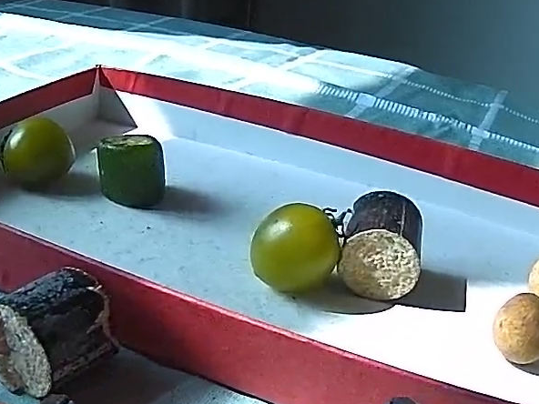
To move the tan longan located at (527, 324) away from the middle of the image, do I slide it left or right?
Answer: Right.
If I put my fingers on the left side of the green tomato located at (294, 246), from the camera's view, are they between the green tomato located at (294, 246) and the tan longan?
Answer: No.
